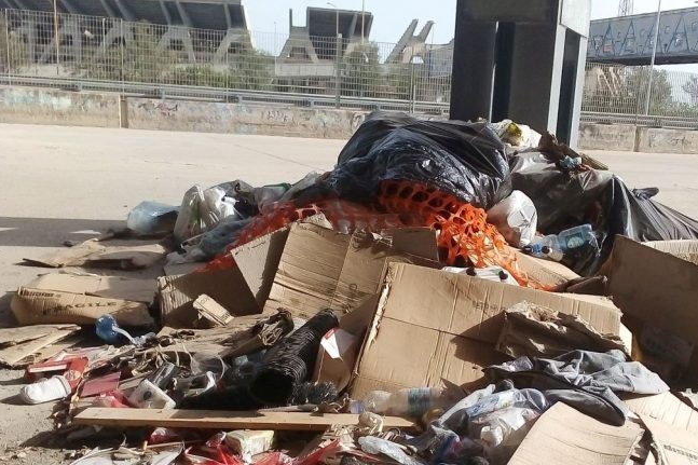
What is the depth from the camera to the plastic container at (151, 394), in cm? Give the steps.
Edge pixels: (127, 401), (174, 401)
Physical span across the view ≈ 17.9 cm
Span in the image = 174 − 127 = 47 px
Focal length ≈ 650 px
Depth = focal length × physical span / span in the image = 650 × 17.9 / 47 = 247.6 cm
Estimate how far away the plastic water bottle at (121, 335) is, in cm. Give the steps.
Edge pixels: (95, 322), (145, 343)
Physical span across the view ≈ 26.2 cm
Span in the image = √((145 − 95)² + (343 − 322)²) = 54 px
Depth = focal length × physical span / span in the image = 650 × 26.2 / 54 = 315.4 cm
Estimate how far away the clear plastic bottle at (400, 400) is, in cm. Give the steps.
Edge pixels: (361, 401), (439, 401)
Physical span across the view ≈ 29.0 cm
Span in the image = 439 − 361 = 78 px
Depth = focal length × physical span / span in the image = 650 × 29.0 / 78 = 241.7 cm
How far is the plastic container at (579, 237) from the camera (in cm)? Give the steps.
Edge pixels: (557, 237), (595, 233)
Physical span across the view ≈ 25.6 cm
Span in the image = √((595 − 557)² + (237 − 233)²) = 38 px
Depth = focal length × physical span / span in the image = 650 × 25.6 / 38 = 437.9 cm
